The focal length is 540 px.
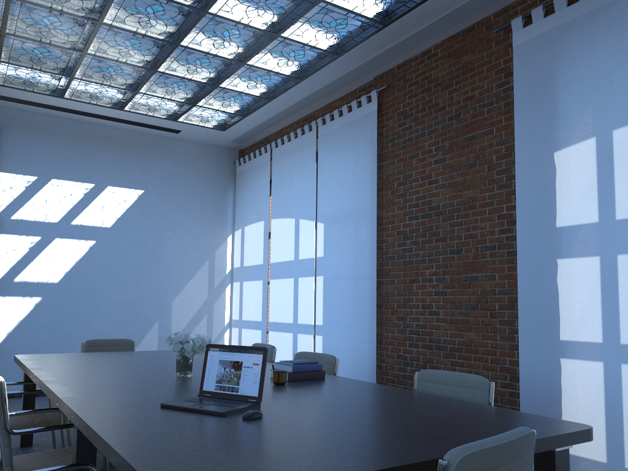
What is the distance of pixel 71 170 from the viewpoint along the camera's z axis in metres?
7.99

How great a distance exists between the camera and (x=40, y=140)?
25.5 ft

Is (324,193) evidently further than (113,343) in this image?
Yes

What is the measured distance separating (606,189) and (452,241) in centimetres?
156

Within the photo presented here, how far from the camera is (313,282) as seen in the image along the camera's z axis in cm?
710

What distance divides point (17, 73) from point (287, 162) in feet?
11.6

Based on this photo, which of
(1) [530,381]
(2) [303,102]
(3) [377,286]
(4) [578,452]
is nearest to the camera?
(4) [578,452]

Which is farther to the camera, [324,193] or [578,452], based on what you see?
[324,193]

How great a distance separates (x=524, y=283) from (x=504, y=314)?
1.25 ft

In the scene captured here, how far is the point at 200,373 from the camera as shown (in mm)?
3871

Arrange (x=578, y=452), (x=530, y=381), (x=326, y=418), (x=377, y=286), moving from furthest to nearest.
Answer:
(x=377, y=286), (x=530, y=381), (x=578, y=452), (x=326, y=418)

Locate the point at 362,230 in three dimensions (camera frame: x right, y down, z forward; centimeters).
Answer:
(56, -30, 629)

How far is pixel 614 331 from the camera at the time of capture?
3.81m

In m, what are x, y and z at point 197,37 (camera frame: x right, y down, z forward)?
(-1.18, -2.24, 5.54)

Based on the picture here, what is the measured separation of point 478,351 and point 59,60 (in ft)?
17.9

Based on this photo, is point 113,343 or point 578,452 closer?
point 578,452

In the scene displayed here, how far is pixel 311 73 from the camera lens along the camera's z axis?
6.36m

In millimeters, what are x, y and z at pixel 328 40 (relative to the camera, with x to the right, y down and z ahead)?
(148, -2221, 5576)

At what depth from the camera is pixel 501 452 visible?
154cm

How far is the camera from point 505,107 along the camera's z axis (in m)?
4.80

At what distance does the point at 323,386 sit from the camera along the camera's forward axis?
10.9 feet

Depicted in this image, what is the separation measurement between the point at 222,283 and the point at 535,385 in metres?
5.91

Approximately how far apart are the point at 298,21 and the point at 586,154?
2888 mm
